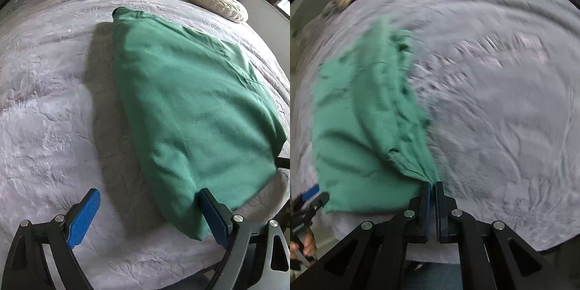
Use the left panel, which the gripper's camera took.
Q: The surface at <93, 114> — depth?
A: 6.1 inches
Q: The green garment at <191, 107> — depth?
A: 5.1 inches
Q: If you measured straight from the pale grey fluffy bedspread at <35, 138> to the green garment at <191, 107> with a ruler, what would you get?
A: 7.3 inches
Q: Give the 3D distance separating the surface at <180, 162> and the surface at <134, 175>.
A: 2.1 inches
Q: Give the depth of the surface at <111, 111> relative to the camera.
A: 6.3 inches
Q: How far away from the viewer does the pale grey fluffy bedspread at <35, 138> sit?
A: 5.2 inches
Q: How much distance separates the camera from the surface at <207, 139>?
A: 5.1 inches
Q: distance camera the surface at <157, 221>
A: 5.5 inches
